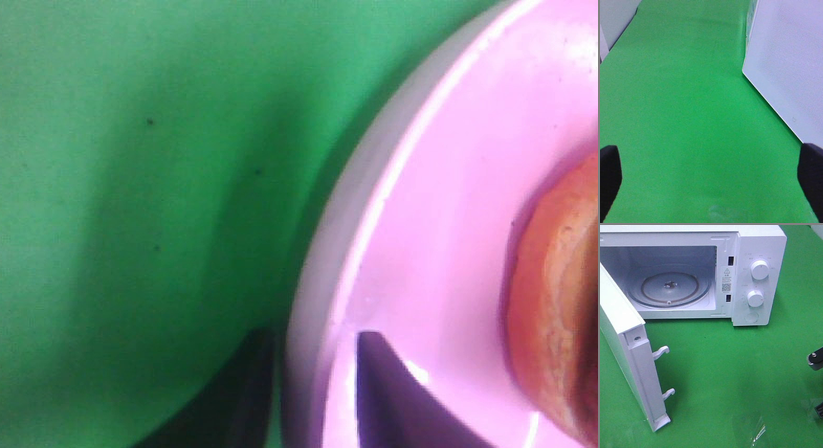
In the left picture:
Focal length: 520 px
<question>Give the sideways, vertical and forward/back distances from the fingertips to the round pink plate at x=404, y=263. Tell me briefly.</question>
<answer>Head 2.0 centimetres to the right, 2.1 centimetres up and 1.2 centimetres forward.</answer>
<question>Does the round burger at x=581, y=313 lie closer than 13 centimetres to the tips of the claw? Reply YES or NO.</question>
<answer>YES</answer>
